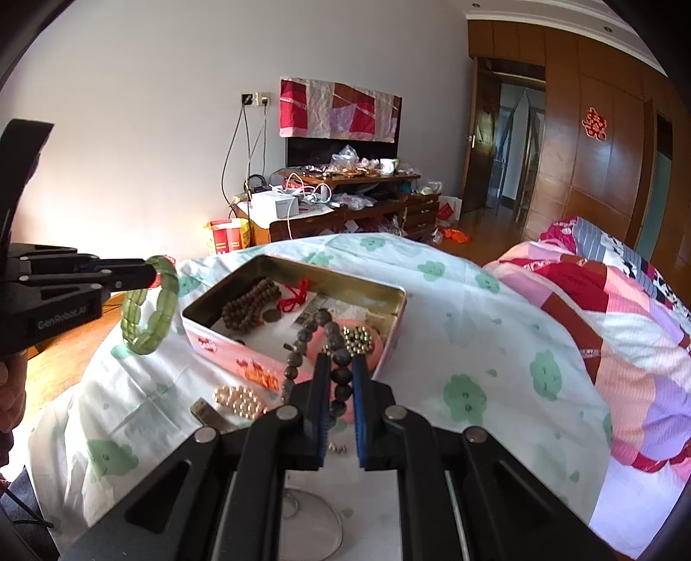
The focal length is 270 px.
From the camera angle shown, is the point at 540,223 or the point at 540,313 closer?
the point at 540,313

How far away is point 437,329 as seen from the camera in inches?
11.66

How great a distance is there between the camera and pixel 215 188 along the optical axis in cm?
129.0

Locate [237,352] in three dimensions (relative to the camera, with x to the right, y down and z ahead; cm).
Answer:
(-8.5, 4.9, 20.9)

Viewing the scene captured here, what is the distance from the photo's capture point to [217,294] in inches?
10.99

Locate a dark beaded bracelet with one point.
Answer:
(337, 341)

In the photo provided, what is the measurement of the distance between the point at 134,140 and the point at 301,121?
909mm

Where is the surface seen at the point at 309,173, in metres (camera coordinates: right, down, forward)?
(-0.157, -0.672, 1.358)

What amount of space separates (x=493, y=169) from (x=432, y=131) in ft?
6.094

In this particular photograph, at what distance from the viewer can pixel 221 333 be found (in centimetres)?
27.4

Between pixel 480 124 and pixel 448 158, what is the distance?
2.596ft

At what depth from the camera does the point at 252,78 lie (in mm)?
1051

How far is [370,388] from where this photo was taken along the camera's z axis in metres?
0.087

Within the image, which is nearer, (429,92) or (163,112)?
(163,112)

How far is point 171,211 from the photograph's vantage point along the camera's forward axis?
3.914 feet

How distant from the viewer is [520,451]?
157 mm

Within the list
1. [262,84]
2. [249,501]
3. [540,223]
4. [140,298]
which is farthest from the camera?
[540,223]

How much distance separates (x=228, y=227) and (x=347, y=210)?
0.633 m
